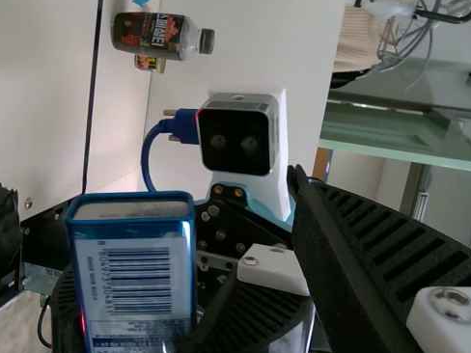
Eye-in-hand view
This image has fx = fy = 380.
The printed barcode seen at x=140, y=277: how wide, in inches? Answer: Best guess: 0.7 inches.
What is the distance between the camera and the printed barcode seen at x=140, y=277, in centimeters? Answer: It's roughly 11.3 centimeters from the lens.
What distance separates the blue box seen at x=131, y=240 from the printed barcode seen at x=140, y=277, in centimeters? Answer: I get 1.3 centimeters.
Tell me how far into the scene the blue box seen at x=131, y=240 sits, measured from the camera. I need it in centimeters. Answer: Looks like 10.8 centimeters.
